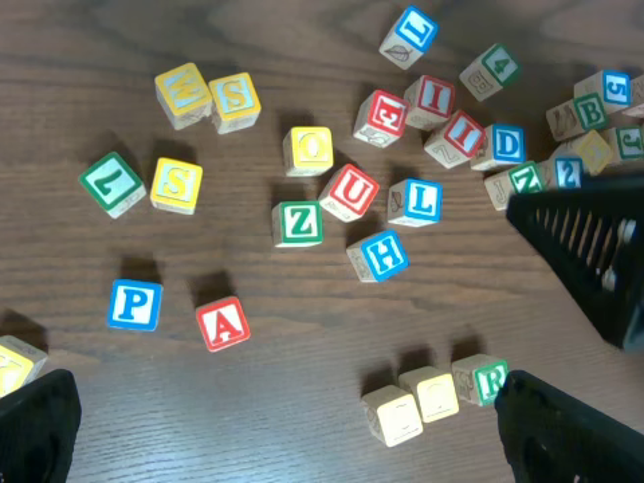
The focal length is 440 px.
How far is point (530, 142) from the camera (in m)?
0.397
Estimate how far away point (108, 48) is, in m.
0.321
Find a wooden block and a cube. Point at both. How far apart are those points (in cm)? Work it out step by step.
Wooden block: pixel (387, 403), depth ≈ 31.2 cm
Cube: pixel (176, 188), depth ≈ 29.2 cm
Offset across the image ≈ 21.0 cm
Depth offset = 31.2 − 29.2 = 2.0 cm
Straight-line distance = √(offset across the image² + depth offset²) = √(21.0² + 2.0²) = 21.1 cm
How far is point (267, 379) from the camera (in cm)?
32.3
